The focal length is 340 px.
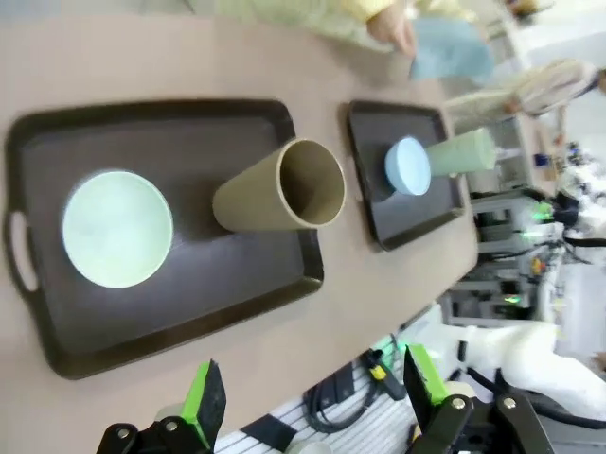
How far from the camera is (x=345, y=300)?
604 millimetres

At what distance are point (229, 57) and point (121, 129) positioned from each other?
211 mm

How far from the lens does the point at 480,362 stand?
2.455ft

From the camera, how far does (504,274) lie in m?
2.310

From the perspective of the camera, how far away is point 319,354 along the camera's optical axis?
551 mm

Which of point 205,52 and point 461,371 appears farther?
point 461,371

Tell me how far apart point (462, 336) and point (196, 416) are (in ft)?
2.895

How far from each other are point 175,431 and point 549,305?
2.567 meters

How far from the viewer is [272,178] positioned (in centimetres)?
29.7

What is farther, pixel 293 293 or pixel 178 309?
pixel 293 293

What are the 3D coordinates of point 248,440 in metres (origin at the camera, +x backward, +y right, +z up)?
(-0.594, -0.097, -0.410)

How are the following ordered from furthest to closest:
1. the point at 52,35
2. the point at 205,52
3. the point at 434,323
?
1. the point at 434,323
2. the point at 205,52
3. the point at 52,35

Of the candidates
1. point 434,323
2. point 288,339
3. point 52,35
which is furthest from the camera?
point 434,323

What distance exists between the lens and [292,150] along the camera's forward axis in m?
0.340

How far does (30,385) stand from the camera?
0.264 m

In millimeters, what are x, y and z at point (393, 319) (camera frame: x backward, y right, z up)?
(-679, 199, -176)

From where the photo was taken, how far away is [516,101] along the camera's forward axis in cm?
195.9

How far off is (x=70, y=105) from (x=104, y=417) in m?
0.363

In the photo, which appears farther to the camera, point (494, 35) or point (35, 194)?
point (494, 35)

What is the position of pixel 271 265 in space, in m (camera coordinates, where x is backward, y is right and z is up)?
(-0.493, -0.038, -0.045)

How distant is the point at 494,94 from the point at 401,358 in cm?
211.5

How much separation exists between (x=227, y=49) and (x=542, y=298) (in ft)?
8.029

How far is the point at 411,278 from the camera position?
29.30 inches
